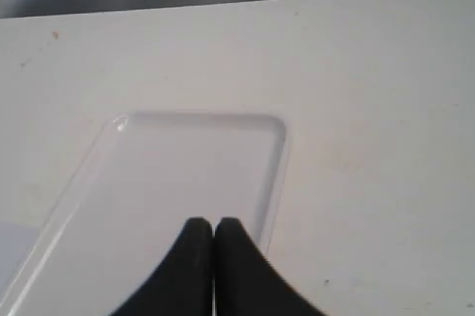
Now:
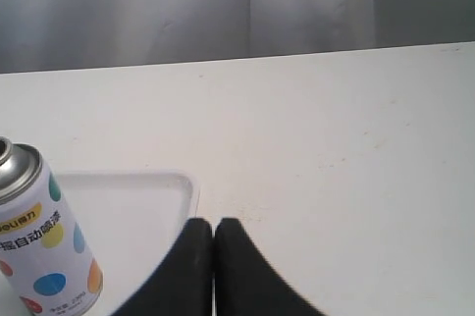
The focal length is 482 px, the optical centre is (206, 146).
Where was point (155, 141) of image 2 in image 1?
[245, 82]
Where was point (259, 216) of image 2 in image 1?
[356, 164]
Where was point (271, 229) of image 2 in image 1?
[369, 178]
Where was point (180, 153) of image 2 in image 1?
[271, 95]
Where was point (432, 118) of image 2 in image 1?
out of view
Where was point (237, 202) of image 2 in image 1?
[331, 148]
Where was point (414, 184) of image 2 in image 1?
out of view
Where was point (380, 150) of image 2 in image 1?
out of view
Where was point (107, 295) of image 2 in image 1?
hidden
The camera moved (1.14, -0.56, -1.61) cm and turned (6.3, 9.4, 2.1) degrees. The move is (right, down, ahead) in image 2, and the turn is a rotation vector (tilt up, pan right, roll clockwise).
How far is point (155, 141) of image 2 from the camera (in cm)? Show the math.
Match in image 1: (245, 82)
Lens distortion: small
Corrected for the turn = (245, 82) rotated by (-6.3, -9.4, -2.1) degrees = (164, 136)
Shift in x = 164 - 155 = 9 px, too small to triangulate
Depth by eye: about 53.5 cm
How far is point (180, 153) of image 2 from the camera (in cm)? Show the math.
Match in image 1: (271, 95)
Lens distortion: small
Corrected for the turn = (271, 95) rotated by (-6.3, -9.4, -2.1) degrees = (190, 148)
Shift in x = 190 - 180 = 10 px
Pixels from centre = 190 - 206 = -16 px
Depth = (focal length * move right - pixels from centre * move ahead) / shift = (482 * 1.14 - (-16) * (-1.61)) / 10 = (549.48 - 25.76) / 10 = 523.72 / 10 = 52.4 cm
